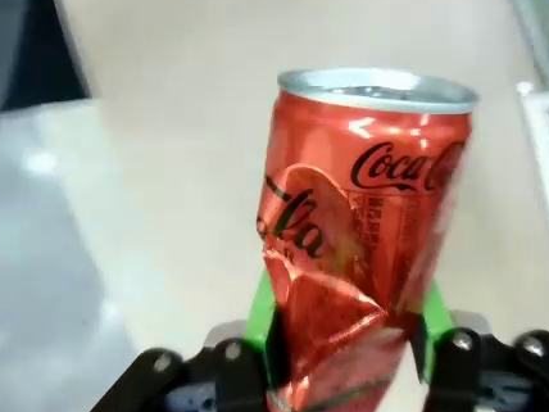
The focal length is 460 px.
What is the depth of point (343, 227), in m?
0.102
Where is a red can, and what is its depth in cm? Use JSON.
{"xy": [366, 148], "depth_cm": 9.5}
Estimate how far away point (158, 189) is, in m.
0.348
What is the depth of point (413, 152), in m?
0.094
